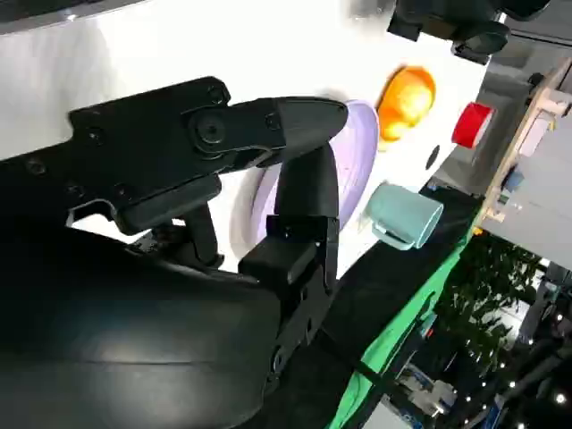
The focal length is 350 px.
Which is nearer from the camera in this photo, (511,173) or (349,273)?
(349,273)

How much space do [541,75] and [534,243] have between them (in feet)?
3.880

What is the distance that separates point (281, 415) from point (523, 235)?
7.770 ft

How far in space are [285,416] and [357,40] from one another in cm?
78.4

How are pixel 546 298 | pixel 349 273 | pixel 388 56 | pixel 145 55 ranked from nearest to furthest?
pixel 145 55
pixel 388 56
pixel 349 273
pixel 546 298

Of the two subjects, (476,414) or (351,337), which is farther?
(476,414)

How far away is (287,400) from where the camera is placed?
0.814m

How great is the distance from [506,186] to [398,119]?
85.88 inches

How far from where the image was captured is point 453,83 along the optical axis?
594mm

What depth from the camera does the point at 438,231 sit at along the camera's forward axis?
3.593 feet

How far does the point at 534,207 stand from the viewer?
2.256 meters

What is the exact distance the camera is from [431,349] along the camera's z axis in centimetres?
335.0

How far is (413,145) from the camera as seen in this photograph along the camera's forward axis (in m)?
0.587

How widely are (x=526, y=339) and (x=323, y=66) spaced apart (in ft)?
16.069

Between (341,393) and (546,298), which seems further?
(546,298)

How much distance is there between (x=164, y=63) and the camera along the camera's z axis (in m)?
0.178

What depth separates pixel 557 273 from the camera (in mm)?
3914

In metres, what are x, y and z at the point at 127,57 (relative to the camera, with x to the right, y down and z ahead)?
(-0.074, -0.075, 0.162)

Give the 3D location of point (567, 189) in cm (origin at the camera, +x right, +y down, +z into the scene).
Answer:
(167.4, -16.5, 206.0)

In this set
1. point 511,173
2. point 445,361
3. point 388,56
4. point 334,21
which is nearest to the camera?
point 334,21

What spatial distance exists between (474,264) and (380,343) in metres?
3.770

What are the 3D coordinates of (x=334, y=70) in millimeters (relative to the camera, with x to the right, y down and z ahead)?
(42, -128, 302)

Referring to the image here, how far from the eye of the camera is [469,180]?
210.4 cm
